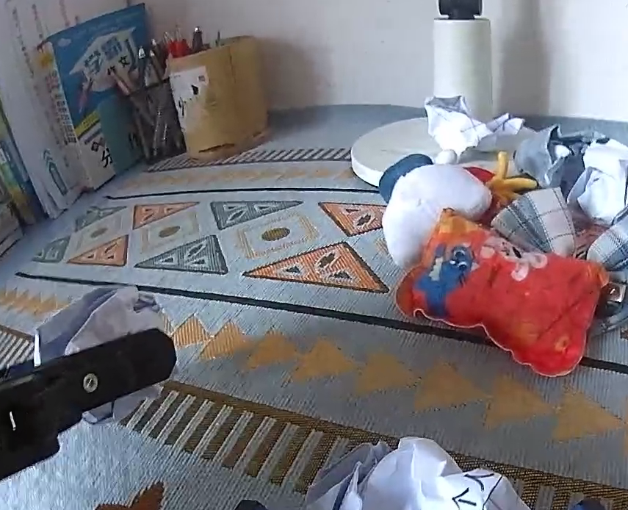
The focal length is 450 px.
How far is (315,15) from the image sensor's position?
0.431 metres

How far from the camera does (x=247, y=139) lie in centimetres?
45.8

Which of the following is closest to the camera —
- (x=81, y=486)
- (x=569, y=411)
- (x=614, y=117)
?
(x=569, y=411)

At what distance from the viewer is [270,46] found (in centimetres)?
47.4

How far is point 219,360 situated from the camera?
0.200 m

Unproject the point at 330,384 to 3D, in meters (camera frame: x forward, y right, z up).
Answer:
(0.173, 0.006, -0.051)

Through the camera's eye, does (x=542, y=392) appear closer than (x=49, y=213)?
Yes

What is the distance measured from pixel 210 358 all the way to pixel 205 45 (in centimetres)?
34.9

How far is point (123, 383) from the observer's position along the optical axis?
5.02 inches

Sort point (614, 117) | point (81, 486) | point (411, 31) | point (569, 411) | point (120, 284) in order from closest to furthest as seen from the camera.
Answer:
1. point (569, 411)
2. point (81, 486)
3. point (120, 284)
4. point (614, 117)
5. point (411, 31)

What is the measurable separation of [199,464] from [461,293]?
0.123 m

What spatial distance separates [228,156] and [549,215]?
13.47 inches

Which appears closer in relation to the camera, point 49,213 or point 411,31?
point 411,31

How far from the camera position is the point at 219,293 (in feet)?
0.807

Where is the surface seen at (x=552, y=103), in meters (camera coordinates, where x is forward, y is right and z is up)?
(0.361, 0.204, 0.153)

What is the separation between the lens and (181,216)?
0.353 metres

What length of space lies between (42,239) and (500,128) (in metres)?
0.442

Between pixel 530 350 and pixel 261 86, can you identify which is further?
pixel 261 86

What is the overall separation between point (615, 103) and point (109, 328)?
410 mm

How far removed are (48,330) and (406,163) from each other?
194 mm

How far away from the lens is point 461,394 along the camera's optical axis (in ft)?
0.507

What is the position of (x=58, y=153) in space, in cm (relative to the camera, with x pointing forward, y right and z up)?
(47.1, -30.5, 14.0)

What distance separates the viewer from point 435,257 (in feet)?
0.635
